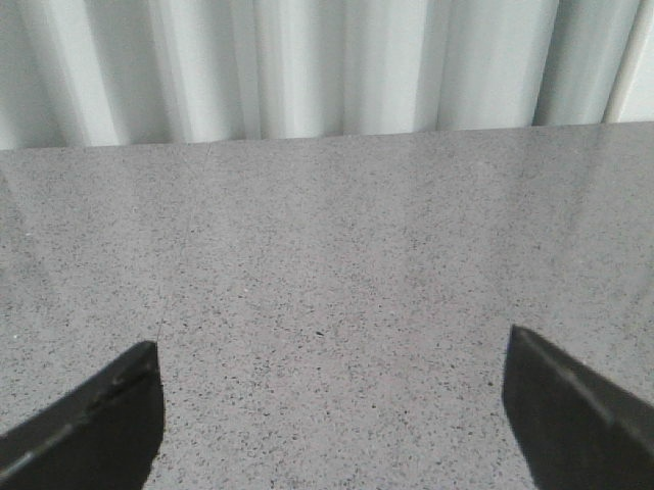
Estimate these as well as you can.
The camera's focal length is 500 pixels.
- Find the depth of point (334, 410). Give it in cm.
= 33.3
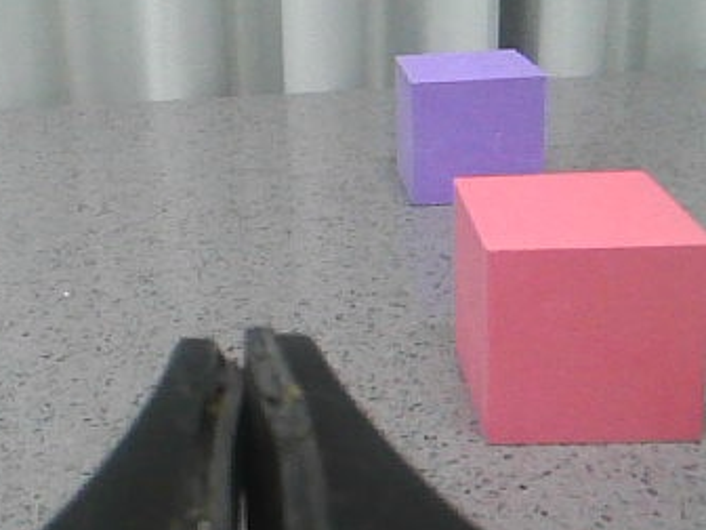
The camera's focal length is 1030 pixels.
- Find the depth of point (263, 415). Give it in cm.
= 10.5
